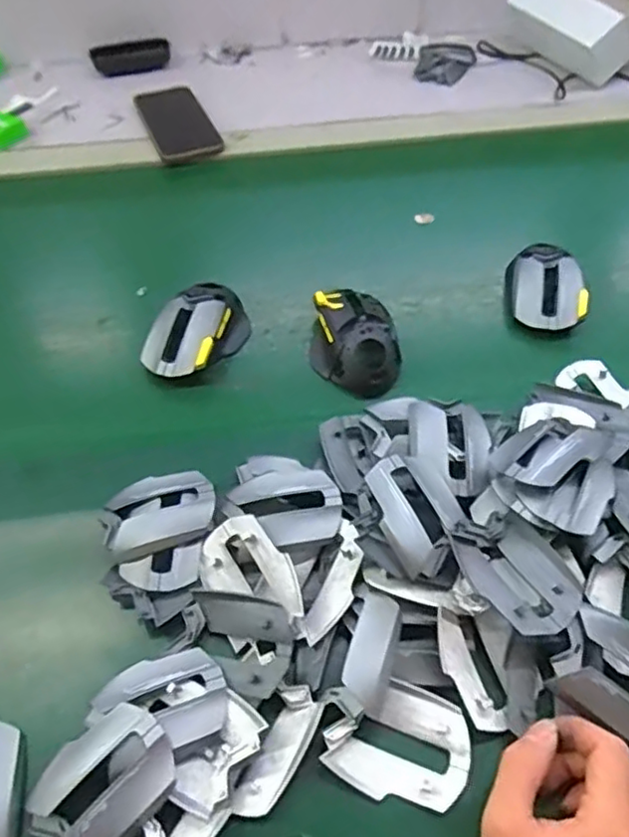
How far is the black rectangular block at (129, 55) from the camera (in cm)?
89.9
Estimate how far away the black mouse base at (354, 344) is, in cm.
57.0
